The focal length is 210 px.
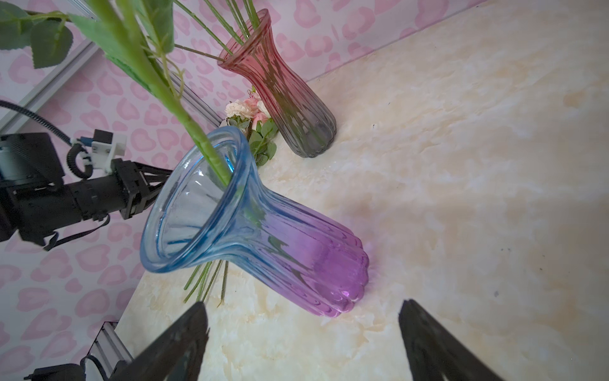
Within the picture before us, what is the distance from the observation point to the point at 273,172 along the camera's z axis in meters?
0.49

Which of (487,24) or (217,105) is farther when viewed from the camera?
(217,105)

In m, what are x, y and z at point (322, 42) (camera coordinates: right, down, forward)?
(0.050, -0.347, 0.527)

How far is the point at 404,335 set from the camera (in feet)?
0.30

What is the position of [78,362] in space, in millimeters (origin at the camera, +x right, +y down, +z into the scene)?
(-616, 438, 580)

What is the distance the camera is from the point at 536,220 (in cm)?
20.0

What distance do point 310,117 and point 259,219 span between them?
268 mm

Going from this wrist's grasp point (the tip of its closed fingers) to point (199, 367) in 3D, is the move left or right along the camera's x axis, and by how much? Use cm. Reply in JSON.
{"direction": "left", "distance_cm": 4.1}

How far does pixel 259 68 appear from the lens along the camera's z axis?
0.30 meters

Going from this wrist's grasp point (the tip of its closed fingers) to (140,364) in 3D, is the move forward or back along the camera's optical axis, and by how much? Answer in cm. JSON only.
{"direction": "back", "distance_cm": 3.2}

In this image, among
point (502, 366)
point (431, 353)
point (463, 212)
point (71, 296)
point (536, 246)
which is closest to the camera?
point (431, 353)

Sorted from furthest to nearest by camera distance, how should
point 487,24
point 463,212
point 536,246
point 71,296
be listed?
1. point 71,296
2. point 487,24
3. point 463,212
4. point 536,246

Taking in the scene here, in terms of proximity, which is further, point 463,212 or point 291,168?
point 291,168

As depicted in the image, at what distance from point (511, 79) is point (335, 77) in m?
0.33

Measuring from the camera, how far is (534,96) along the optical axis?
25.0cm

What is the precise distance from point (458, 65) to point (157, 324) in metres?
0.74

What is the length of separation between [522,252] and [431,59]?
319 mm

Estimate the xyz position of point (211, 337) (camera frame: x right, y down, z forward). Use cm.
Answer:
(-15.7, 23.5, 36.4)

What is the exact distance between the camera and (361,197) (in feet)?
1.05

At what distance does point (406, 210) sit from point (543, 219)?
119 mm

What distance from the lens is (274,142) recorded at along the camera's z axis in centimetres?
54.2

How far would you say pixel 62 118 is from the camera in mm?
574

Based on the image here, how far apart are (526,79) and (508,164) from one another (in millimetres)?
118

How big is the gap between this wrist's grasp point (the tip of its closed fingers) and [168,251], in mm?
99

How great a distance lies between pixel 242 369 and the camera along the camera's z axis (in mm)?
303

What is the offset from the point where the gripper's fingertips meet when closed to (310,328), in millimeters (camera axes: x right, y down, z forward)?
(11, 116, 180)

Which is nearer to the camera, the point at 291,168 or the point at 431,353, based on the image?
the point at 431,353
